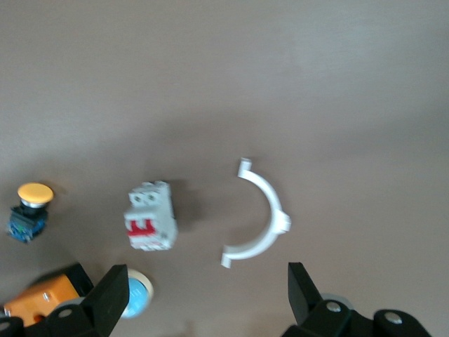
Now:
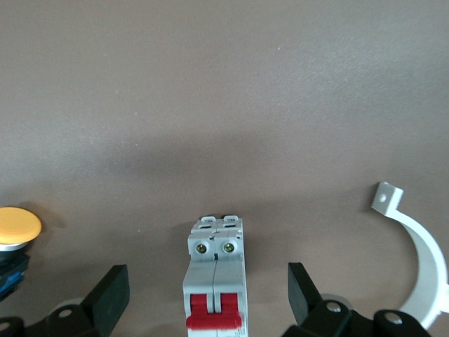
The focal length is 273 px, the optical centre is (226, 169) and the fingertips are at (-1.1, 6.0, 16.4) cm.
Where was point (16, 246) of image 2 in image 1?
[40, 205]
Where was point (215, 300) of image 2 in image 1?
[142, 223]
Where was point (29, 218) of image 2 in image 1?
[46, 189]
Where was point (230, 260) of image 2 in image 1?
[152, 204]
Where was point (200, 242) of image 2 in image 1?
[136, 195]
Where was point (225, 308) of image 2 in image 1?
[148, 226]
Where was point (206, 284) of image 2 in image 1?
[136, 214]
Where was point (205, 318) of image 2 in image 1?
[138, 231]
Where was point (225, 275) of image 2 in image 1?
[147, 210]
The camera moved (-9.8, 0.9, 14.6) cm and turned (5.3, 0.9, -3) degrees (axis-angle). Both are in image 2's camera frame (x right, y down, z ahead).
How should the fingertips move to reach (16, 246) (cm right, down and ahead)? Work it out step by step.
Match in image 1: (40, 205)
Lens distortion: small
Without the rotation = (40, 205) rotated by (-5.3, -0.9, 3) degrees = (28, 221)
Shift in y = 221 − 246 = -25 px
Pixels from centre = 221 − 169 = 52 px
Depth = (focal length × move down − pixels from centre × move ahead) / shift = (273 × 0.9 − 52 × 14.6) / (-25) = (245.7 − 759.2) / (-25) = -513.5 / (-25) = 20.5 cm
Right of the camera ≈ -16.0 cm
Down from the camera ≈ 5.9 cm
Offset = (right, down, depth) − fingertips = (-16.0, 5.9, 20.5) − (-1.1, 6.0, 16.4) = (-14.9, -0.1, 4.1) cm
Is that point where the fingertips would close? no
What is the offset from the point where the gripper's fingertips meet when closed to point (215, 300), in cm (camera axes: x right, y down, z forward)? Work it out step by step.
Match in image 1: (142, 223)
Lens distortion: small
Without the rotation = (142, 223) rotated by (-5.3, -0.9, 3) degrees = (132, 245)
Shift in x = 132 − 215 = -83 px
Pixels from centre = 132 − 226 = -94 px
Depth = (focal length × move right − pixels from centre × move ahead) / shift = (273 × (-9.8) − (-94) × 14.6) / (-83) = (-2675.4 − (-1372.4)) / (-83) = -1303 / (-83) = 15.7 cm
Right of the camera = (x − centre x) × depth / focal length = (215 − 226) × 15.7 / 273 = -0.6 cm
Down from the camera = (y − centre y) × depth / focal length = (300 − 169) × 15.7 / 273 = 7.5 cm
Offset = (right, down, depth) − fingertips = (-0.6, 7.5, 15.7) − (-1.1, 6.0, 16.4) = (0.5, 1.5, -0.7) cm
Is that point where the fingertips would close? maybe
